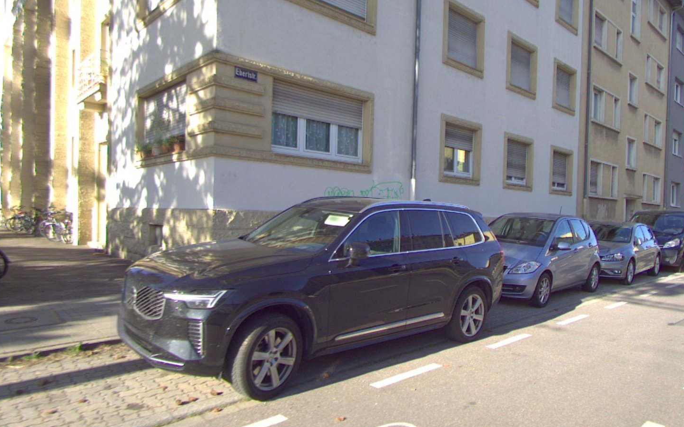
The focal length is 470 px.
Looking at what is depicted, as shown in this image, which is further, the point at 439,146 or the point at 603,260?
the point at 439,146

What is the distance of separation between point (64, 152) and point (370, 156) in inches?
530

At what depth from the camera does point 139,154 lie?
10997 mm

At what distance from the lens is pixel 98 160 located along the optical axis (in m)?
15.1

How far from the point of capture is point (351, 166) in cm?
1065

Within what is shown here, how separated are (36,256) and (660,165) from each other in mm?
30017

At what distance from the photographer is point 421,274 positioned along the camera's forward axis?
5.24m

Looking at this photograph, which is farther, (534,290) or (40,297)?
(534,290)

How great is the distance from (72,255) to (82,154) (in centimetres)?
463

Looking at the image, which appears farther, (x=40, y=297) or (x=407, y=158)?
(x=407, y=158)

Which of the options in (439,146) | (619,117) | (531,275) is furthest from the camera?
(619,117)

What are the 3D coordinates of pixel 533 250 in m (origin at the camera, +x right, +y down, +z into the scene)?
(3.39, 0.63, 8.32)

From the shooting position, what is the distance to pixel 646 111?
2497 cm

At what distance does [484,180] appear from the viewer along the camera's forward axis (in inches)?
570

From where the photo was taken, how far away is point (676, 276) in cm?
1275

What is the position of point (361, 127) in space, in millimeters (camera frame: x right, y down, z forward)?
(471, -1937, 11090)

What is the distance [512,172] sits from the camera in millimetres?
15867

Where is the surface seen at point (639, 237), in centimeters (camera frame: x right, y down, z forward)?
(738, 57, 1164)

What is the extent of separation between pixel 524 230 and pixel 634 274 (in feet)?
14.0

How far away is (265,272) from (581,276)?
306 inches

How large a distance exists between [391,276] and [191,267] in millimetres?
2075

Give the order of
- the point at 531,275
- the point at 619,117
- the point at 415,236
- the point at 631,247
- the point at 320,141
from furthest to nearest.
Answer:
the point at 619,117 > the point at 631,247 > the point at 320,141 > the point at 531,275 > the point at 415,236

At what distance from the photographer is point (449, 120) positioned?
43.9ft
